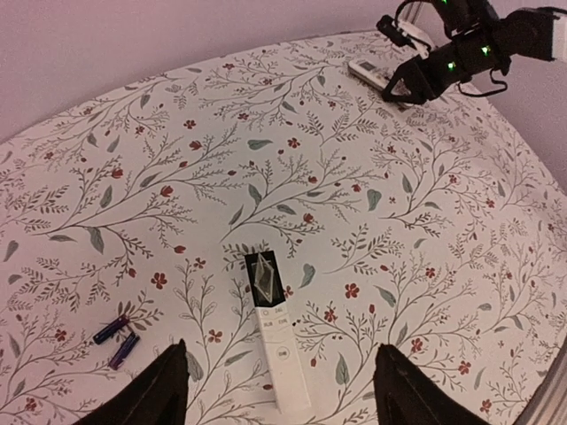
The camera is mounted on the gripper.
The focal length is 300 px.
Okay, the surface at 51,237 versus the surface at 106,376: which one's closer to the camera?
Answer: surface at 106,376
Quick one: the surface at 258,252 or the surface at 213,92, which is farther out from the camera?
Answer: surface at 213,92
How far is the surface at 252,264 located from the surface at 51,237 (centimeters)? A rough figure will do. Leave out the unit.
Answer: 24
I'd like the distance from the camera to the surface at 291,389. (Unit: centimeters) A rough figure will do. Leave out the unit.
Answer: 23
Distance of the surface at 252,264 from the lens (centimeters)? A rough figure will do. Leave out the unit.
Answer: 28
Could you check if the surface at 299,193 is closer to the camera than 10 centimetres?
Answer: no
